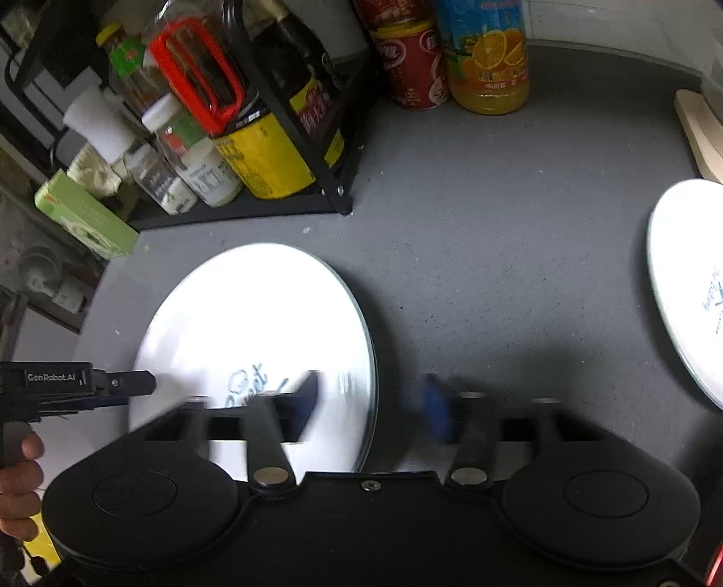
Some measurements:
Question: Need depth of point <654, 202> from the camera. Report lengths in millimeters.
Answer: roughly 189 mm

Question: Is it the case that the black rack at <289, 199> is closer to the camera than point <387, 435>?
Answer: no

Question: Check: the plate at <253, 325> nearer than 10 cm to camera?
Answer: no

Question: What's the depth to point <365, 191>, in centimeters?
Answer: roughly 27.8 cm

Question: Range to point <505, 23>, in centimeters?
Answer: roughly 18.4 cm

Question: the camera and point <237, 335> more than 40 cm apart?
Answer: no

